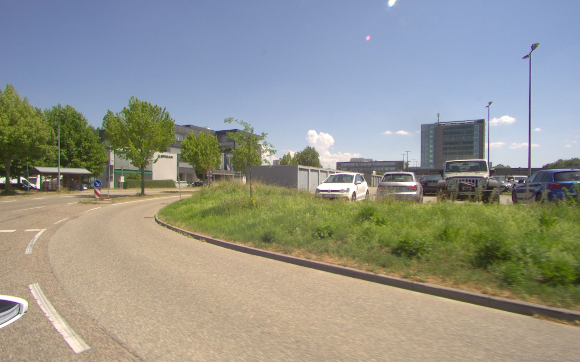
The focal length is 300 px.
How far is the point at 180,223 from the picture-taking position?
11.2 m

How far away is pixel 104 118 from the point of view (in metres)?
29.2

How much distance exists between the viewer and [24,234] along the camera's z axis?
9299 mm

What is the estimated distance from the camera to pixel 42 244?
798cm

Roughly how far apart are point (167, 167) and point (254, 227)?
5612cm

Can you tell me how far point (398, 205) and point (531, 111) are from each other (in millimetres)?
19256

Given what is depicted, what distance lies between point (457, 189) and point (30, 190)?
3818 centimetres

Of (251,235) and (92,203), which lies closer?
(251,235)

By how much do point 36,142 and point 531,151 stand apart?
4022 cm

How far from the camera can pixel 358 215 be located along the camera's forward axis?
8.64 m

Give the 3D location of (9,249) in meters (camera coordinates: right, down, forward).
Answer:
(-6.84, 1.48, 7.22)

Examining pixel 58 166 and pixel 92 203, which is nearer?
pixel 92 203

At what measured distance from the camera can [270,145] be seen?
12.5m

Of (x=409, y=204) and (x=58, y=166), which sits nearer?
(x=409, y=204)

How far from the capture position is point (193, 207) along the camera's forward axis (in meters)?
14.0

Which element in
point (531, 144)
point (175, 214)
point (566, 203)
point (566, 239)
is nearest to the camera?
point (566, 239)

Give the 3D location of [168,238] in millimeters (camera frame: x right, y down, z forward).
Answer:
(-3771, 1541, 9182)

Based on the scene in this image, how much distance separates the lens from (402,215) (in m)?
8.38

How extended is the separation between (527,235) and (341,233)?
12.3 feet

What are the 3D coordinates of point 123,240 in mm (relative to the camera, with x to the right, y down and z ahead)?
(-4892, 1515, 8686)

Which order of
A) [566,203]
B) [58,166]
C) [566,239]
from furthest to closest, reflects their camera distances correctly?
1. [58,166]
2. [566,203]
3. [566,239]

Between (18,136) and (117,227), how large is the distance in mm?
21825

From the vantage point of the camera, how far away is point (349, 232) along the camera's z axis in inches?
288
